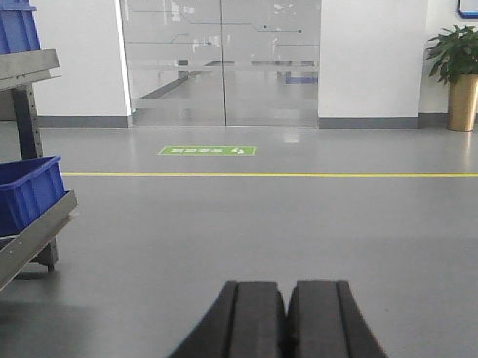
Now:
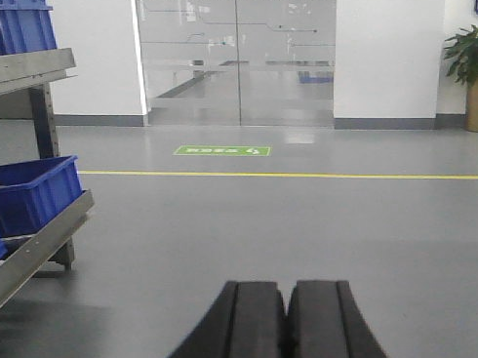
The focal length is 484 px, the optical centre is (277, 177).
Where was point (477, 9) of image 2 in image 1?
[459, 9]
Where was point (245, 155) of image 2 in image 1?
[230, 155]
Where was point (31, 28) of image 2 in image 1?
[15, 29]
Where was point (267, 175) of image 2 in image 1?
[253, 174]
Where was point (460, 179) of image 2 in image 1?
[443, 177]
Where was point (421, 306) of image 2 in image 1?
[404, 302]
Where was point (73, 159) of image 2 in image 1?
[57, 159]
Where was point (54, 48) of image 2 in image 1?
[37, 48]
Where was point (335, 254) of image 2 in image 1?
[319, 251]
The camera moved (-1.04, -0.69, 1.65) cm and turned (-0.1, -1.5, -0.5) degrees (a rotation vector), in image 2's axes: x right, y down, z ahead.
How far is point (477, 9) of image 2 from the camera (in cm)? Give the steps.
Same point in image 1: (459, 9)
Lens distortion: small
Without the rotation = (459, 9) rotated by (0.1, 1.5, 0.5) degrees = (475, 8)
Disparity in x = 475 - 477 = -2 px, too small to triangulate
Depth by eye: about 427.8 cm
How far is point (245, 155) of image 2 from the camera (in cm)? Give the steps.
Same point in image 1: (230, 155)
Lens distortion: small
Without the rotation = (230, 155) rotated by (0.1, 1.5, 0.5) degrees = (243, 154)
Disparity in x = 243 - 245 = -2 px, too small to triangulate
Depth by eye: about 357.5 cm
